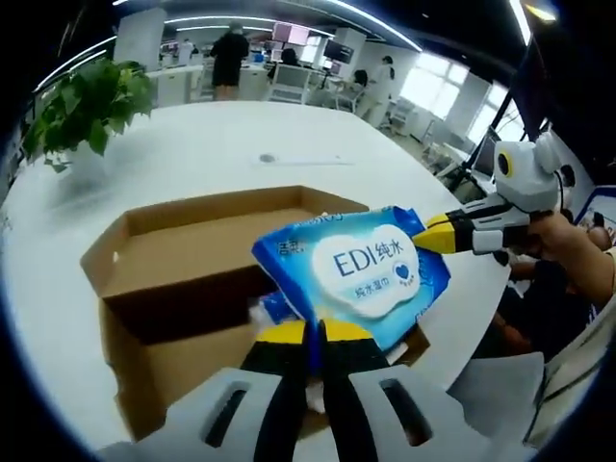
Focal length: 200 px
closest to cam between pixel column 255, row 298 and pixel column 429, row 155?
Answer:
pixel column 255, row 298
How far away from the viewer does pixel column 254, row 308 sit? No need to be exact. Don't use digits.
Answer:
twenty centimetres
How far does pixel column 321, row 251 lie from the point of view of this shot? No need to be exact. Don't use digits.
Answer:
fourteen centimetres
